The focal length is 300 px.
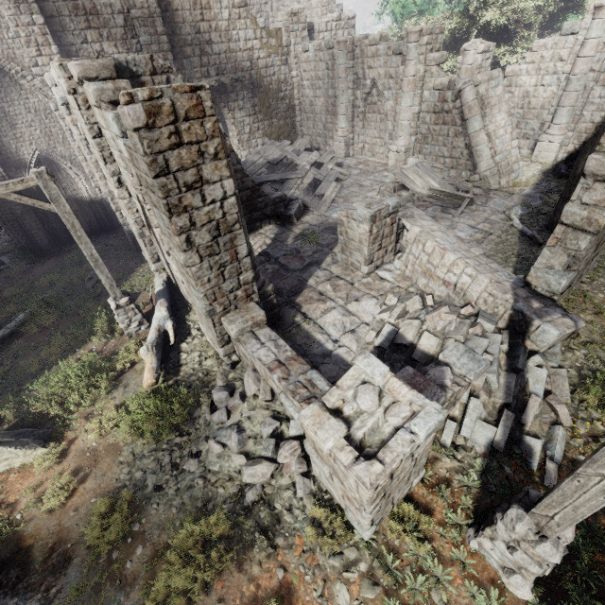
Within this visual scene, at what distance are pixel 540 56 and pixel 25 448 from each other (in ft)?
79.5

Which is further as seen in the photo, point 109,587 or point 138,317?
point 138,317

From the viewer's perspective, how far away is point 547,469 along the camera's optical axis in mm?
4949

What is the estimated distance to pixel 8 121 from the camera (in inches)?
540

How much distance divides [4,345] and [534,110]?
25.2 meters

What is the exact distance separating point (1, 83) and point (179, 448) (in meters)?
17.8

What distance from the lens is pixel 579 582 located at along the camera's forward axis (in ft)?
12.9

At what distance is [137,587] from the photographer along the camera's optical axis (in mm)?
4426

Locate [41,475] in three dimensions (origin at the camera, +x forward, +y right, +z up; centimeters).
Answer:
(608, -526, -347)

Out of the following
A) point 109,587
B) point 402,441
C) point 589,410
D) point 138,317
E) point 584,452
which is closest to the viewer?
point 402,441

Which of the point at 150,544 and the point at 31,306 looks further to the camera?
the point at 31,306

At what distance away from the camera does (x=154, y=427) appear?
645 centimetres

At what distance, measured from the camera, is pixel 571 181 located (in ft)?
30.6

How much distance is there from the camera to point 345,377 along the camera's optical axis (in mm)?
4461

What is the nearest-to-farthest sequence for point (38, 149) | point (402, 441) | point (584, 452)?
point (402, 441) → point (584, 452) → point (38, 149)

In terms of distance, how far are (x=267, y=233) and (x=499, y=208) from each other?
9507 mm

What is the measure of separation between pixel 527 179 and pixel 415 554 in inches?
641

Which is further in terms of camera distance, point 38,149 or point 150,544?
point 38,149

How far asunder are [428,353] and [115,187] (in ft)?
32.0

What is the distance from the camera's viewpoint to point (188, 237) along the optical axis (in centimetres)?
558

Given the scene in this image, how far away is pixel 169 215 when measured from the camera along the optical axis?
5.20 m

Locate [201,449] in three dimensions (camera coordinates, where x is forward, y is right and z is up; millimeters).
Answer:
(5910, -1967, -2872)

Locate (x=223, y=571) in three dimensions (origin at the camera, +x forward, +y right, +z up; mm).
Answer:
(4457, -1163, -3963)
